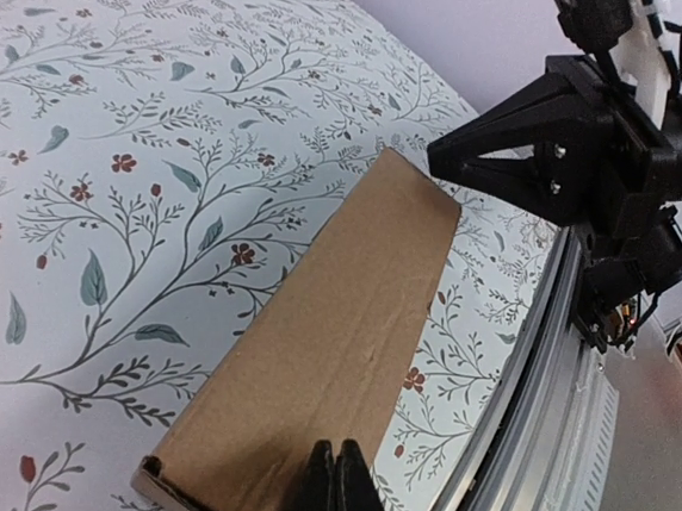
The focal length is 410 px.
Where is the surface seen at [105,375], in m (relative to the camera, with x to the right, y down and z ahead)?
(-0.107, 0.055, 0.159)

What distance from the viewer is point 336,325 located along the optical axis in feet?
0.410

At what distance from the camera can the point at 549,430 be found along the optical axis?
285mm

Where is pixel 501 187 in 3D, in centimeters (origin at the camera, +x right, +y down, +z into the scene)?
(8.0, -3.3, 18.9)

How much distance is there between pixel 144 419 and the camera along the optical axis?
0.518ft

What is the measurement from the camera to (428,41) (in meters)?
0.645

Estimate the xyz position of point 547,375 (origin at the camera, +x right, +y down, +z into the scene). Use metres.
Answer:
(0.186, 0.109, 0.323)

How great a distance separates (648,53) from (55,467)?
29.6 centimetres

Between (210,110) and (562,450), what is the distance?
397 millimetres

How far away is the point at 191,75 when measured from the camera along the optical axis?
30.0cm

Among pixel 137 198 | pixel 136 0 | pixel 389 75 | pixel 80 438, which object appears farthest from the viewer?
pixel 389 75

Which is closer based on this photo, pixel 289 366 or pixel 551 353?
pixel 289 366

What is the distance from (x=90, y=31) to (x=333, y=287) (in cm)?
32.4

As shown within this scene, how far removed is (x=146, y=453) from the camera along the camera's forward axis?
0.150m

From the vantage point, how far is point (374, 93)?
443 millimetres

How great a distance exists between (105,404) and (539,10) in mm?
721

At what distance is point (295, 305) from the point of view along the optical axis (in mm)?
122

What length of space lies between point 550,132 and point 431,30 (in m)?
0.596

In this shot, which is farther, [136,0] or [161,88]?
[136,0]

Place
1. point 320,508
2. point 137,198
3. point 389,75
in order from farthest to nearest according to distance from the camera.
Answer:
point 389,75, point 137,198, point 320,508

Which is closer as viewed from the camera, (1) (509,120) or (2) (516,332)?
(1) (509,120)

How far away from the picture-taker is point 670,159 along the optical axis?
11.9 centimetres

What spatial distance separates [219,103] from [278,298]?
0.773ft
